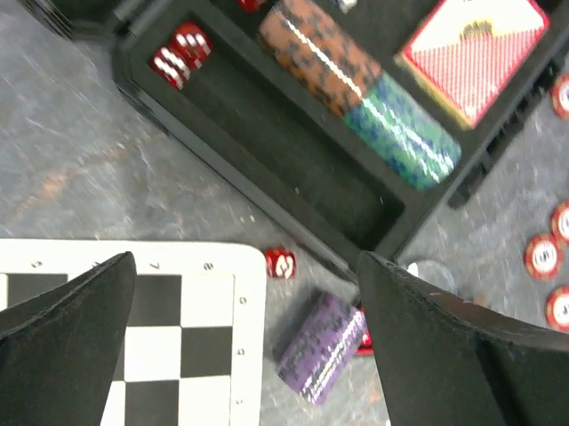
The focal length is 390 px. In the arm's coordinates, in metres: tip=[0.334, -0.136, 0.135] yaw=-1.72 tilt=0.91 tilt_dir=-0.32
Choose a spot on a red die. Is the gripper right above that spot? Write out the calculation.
Red die: at (280, 259)
Going straight down, the gripper lands at: (210, 242)
Offset right in the picture ≈ 0.049 m
Offset up in the picture ≈ -0.013 m
Picture right, in the arm's axes = (cos(yaw), sin(yaw)) = (cos(-1.72), sin(-1.72)) = (-0.149, -0.989)
Picture up, in the arm's axes = (-sin(yaw), cos(yaw)) = (0.989, -0.149)
Move = offset right × picture right + offset up × picture up = 0.049 × (-0.149, -0.989) + (-0.013) × (0.989, -0.149) = (-0.020, -0.047) m
Target = tip + move = (0.334, -0.136) + (-0.020, -0.047) = (0.314, -0.183) m
Length of the move = √((-0.020)² + (-0.047)²) = 0.051 m
Lined up (within 0.02 m)? 0.051 ≥ 0.02, so no
